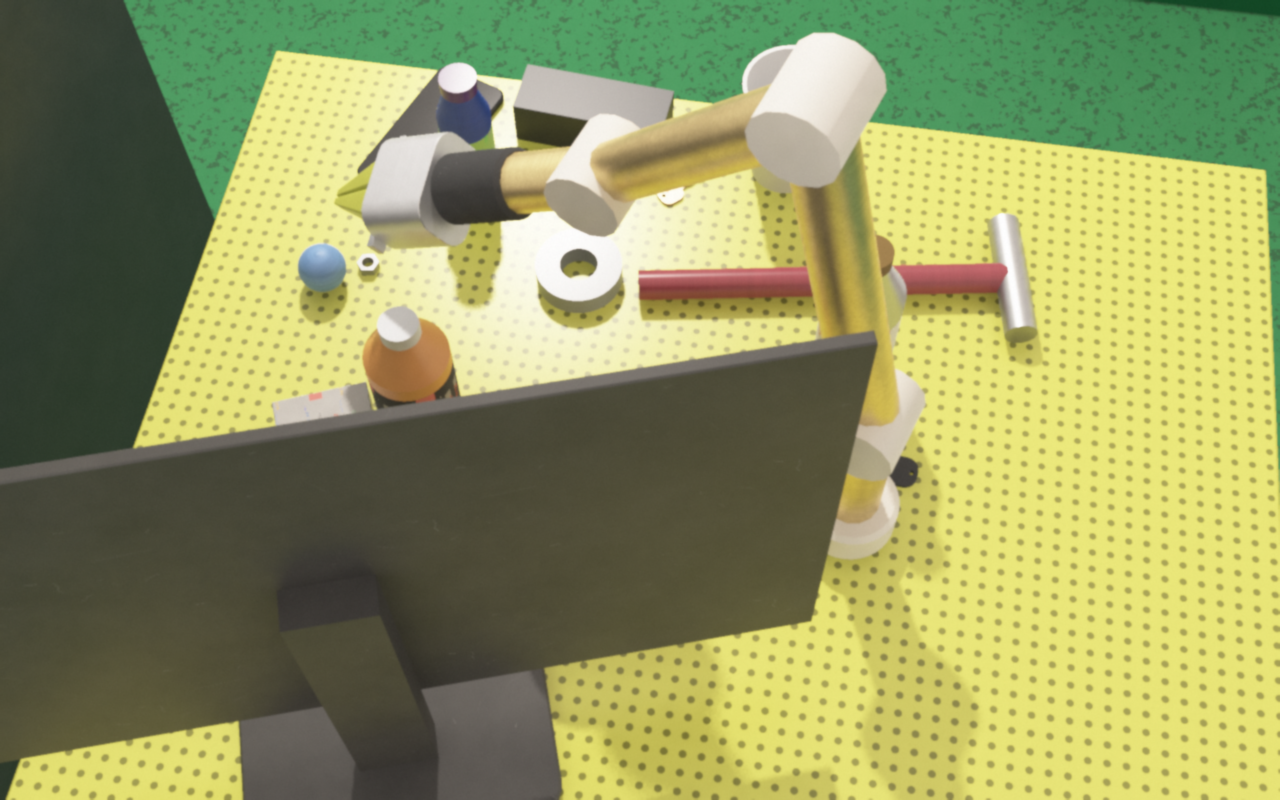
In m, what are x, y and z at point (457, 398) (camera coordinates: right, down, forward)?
(-0.086, -0.001, 0.736)

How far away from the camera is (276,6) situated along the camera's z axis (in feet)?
8.257

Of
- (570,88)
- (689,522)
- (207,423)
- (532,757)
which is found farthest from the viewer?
(570,88)

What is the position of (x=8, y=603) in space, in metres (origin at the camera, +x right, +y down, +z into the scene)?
(-0.333, 0.107, 0.824)

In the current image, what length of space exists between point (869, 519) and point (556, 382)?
47.4 centimetres

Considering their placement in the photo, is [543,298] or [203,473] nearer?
[203,473]

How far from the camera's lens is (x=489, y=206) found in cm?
106.2

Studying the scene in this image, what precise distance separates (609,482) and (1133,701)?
50.3 centimetres

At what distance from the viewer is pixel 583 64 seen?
2.452m

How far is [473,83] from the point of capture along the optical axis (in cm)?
122.7

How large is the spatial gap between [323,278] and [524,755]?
1.403 feet

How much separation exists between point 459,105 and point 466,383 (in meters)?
0.221

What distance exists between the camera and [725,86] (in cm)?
242.8

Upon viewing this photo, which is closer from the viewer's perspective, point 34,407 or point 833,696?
point 833,696

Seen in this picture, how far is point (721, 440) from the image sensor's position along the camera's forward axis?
0.808 m

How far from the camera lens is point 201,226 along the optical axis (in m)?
1.676

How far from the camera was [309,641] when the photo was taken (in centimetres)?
87.2
